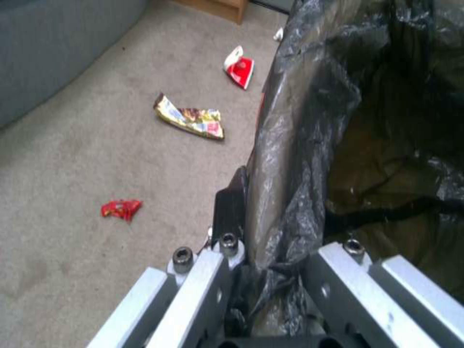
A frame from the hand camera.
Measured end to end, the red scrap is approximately 69 mm.
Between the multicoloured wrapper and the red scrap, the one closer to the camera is the red scrap.
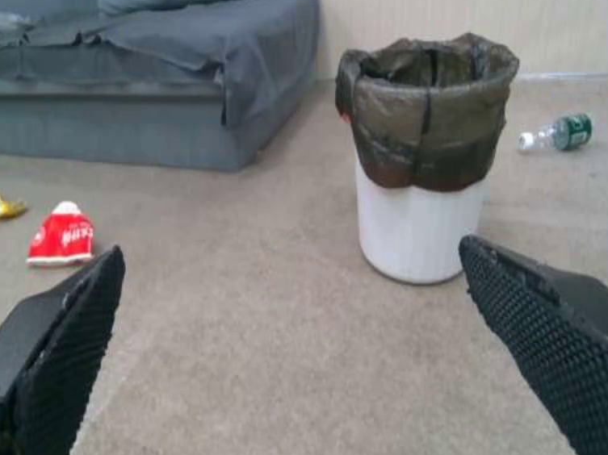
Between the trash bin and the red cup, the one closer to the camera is the trash bin.
